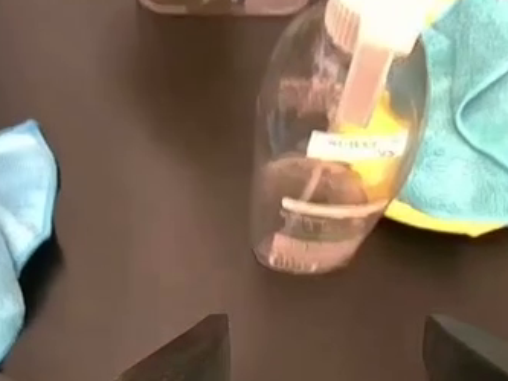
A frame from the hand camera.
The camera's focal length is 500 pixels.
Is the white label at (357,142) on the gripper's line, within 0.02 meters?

Nope.

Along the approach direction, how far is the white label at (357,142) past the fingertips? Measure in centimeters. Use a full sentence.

For the fingertips to be even with the white label at (357,142), the arm must advance 9.6 centimeters.

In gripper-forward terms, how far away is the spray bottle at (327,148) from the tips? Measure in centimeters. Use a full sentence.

The approach depth from the fingertips to the spray bottle at (327,148) is about 10.3 centimeters.

